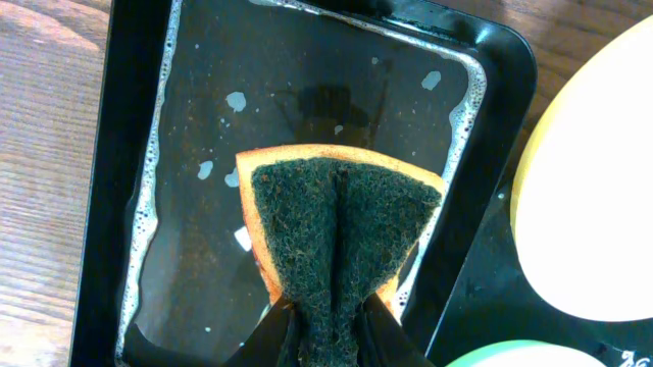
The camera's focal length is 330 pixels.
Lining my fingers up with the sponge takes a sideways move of 0.4 centimeters to the right.
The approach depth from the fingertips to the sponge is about 0.9 centimeters.
